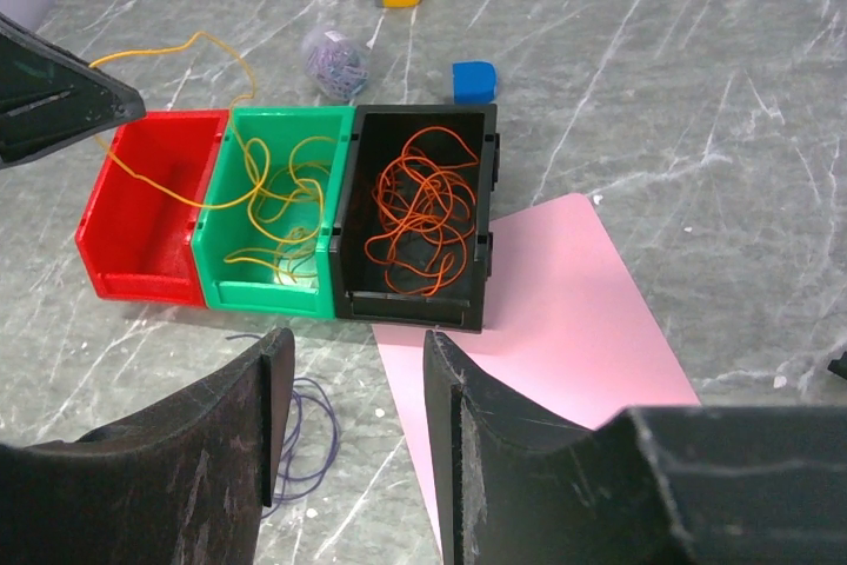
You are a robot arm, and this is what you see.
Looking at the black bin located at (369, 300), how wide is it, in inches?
4.6
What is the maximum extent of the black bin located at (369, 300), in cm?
18.4
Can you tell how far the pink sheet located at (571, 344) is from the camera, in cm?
41.1
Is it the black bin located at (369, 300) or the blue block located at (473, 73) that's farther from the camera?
blue block
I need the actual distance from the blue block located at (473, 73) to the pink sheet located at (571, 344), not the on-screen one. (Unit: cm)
27.9
